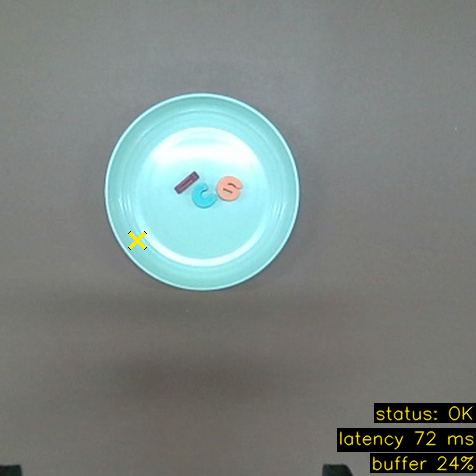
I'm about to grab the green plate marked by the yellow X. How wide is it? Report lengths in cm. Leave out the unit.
19.7
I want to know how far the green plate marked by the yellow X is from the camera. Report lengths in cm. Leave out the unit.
52.6
